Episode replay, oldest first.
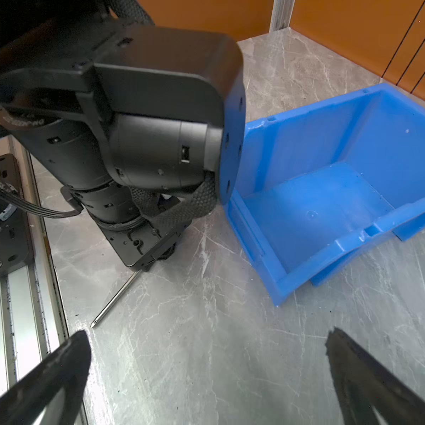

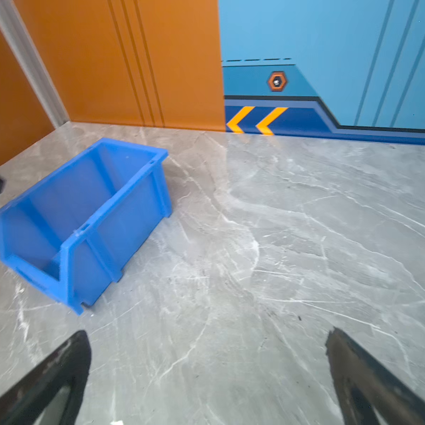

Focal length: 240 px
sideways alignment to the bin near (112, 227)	Left 0.128 metres.
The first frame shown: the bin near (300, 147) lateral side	Right.
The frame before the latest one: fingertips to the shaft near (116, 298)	0.195 metres.
